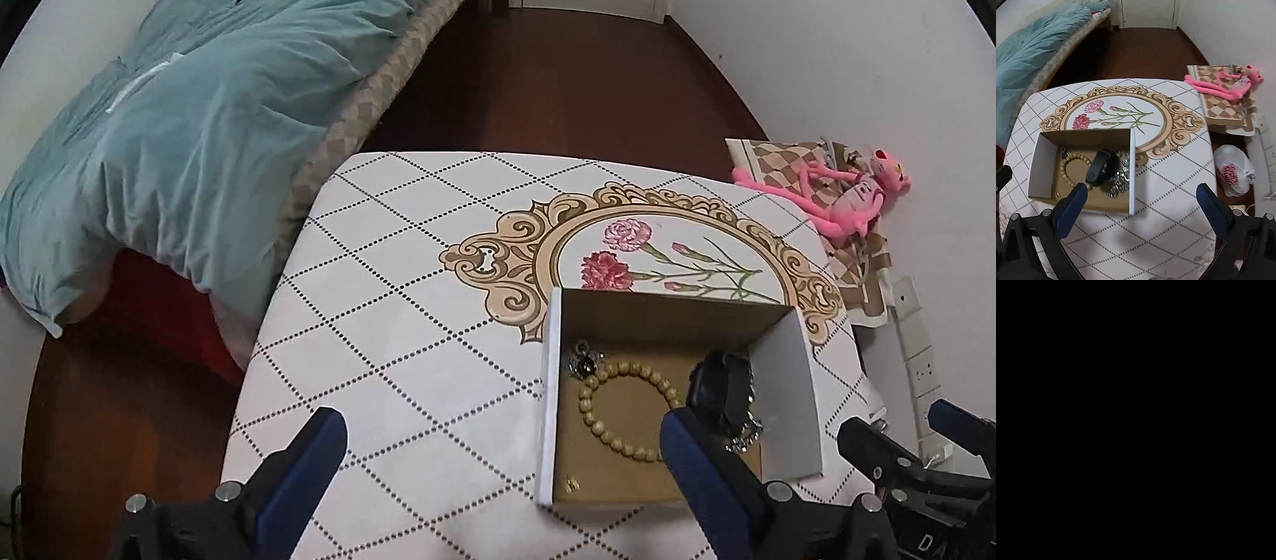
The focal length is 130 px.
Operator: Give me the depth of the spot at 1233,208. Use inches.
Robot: Roughly 18.2 inches
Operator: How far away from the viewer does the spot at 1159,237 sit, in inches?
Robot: Roughly 7.3 inches
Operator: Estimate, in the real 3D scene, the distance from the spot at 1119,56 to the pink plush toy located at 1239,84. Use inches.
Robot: Roughly 44.4 inches
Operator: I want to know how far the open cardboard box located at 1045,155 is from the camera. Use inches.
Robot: Roughly 8.5 inches
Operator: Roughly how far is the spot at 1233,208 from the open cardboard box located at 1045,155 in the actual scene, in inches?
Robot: Roughly 30.3 inches
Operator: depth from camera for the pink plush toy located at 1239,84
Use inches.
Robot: Roughly 19.9 inches
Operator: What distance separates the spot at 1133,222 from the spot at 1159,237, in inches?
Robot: Roughly 2.1 inches
